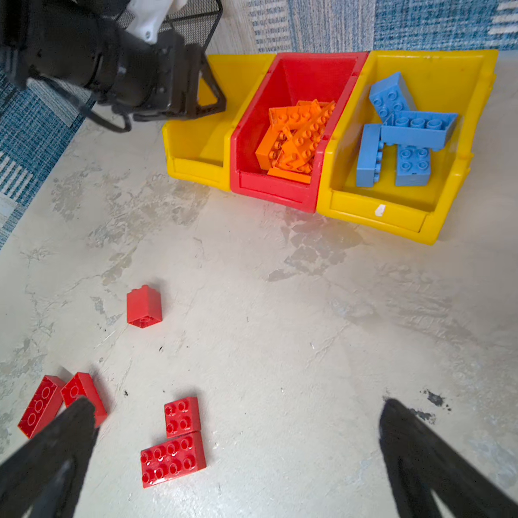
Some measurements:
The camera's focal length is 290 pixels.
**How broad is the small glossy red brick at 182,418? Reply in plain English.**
Somewhere near 1.4 inches.

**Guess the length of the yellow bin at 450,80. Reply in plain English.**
Maybe 7.1 inches.

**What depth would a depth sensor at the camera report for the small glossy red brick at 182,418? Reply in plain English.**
12.1 inches or so.

